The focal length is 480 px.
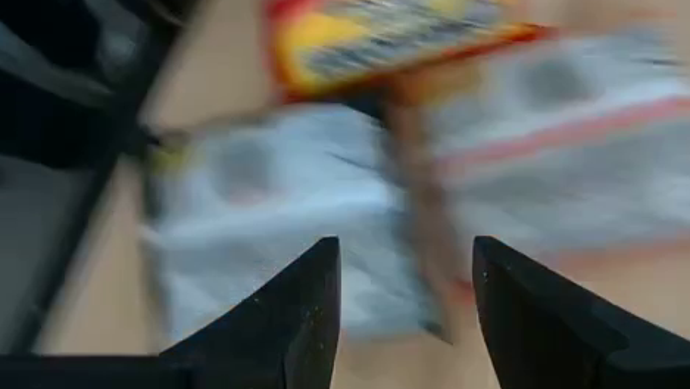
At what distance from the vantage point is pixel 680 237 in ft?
0.666

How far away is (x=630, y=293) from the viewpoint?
0.222 meters

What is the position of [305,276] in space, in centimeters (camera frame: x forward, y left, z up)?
(8.3, 0.7, -1.4)

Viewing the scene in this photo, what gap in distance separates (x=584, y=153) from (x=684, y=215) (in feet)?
0.172

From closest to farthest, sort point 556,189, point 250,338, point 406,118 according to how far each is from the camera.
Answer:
point 250,338, point 556,189, point 406,118

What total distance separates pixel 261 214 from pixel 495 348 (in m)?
0.133

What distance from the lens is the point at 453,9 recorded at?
223 millimetres

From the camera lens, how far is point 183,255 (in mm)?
220

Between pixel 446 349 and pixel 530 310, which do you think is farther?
pixel 446 349

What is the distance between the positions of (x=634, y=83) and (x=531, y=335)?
165mm

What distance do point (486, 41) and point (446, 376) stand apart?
161 millimetres

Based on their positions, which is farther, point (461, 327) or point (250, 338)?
point (461, 327)

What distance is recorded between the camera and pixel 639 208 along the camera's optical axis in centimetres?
19.9

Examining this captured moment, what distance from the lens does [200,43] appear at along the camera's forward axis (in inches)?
10.65

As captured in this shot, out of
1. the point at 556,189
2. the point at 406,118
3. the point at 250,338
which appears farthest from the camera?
the point at 406,118

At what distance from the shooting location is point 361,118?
0.709 ft

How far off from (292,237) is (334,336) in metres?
0.110

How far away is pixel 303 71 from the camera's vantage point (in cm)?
23.2

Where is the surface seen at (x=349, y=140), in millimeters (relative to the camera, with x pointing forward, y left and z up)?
(212, -2, 24)

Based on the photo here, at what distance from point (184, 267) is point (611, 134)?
196mm

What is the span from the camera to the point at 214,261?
0.213 metres

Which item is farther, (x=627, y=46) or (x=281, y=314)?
(x=627, y=46)

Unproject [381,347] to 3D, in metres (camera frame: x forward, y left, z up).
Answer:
(0.234, -0.018, -0.074)
